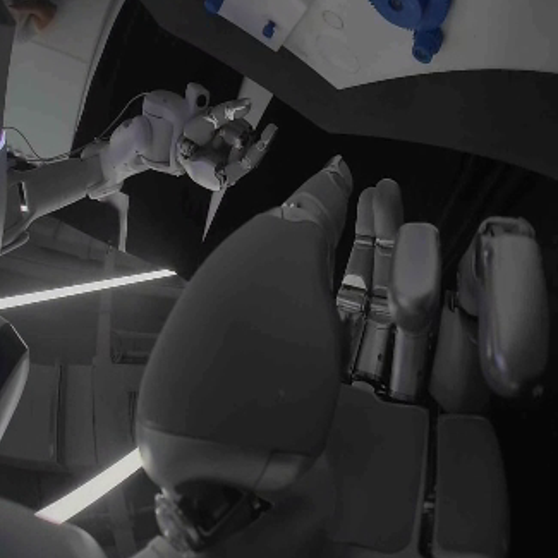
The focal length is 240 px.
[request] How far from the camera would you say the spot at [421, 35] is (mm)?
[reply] approximately 99 mm
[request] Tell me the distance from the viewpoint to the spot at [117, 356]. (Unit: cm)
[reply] approximately 207.5 cm
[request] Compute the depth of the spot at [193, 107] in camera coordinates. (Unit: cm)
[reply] approximately 31.0 cm
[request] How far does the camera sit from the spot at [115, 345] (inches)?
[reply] approximately 83.6 in
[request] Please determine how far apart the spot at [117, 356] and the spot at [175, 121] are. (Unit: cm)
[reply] approximately 245.6 cm
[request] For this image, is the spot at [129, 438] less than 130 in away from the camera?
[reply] yes
